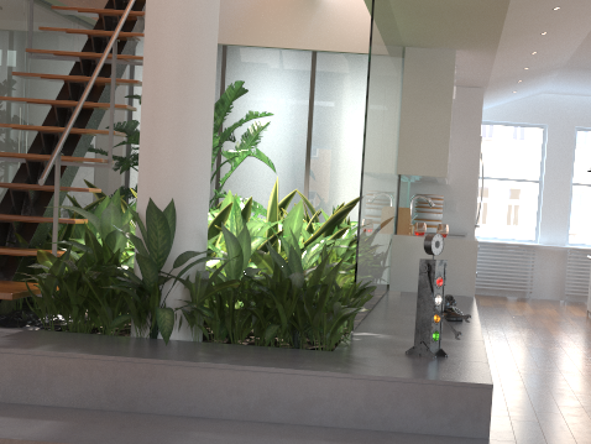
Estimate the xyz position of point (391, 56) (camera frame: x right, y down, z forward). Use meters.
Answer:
(0.63, -1.07, 7.19)

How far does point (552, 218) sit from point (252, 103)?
5.39m

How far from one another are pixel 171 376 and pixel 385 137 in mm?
3148

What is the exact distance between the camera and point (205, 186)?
514 cm

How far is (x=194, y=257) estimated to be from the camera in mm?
5106

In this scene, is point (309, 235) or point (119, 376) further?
point (309, 235)

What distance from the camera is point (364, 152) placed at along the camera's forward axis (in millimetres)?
5693

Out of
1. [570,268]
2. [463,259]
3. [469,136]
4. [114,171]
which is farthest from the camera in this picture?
[570,268]

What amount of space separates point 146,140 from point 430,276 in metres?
1.42

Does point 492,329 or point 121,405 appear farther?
point 492,329

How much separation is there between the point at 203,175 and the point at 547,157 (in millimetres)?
9004

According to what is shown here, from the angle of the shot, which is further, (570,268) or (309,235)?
(570,268)

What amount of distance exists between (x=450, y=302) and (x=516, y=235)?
23.6 feet

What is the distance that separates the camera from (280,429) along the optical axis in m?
4.22

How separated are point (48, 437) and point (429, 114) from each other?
5.24 meters

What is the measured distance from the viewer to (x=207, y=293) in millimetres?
4982

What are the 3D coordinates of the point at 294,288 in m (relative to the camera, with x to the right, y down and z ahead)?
(0.00, 0.29, 4.84)

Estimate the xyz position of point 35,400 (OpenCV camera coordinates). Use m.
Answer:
(-1.03, 0.71, 4.48)

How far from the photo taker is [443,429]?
4250mm

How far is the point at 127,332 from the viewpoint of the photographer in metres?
5.23

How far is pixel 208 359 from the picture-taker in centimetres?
449

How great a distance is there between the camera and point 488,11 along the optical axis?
6.78 m

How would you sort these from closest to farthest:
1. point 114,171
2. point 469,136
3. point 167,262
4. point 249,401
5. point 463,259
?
point 249,401, point 167,262, point 463,259, point 114,171, point 469,136
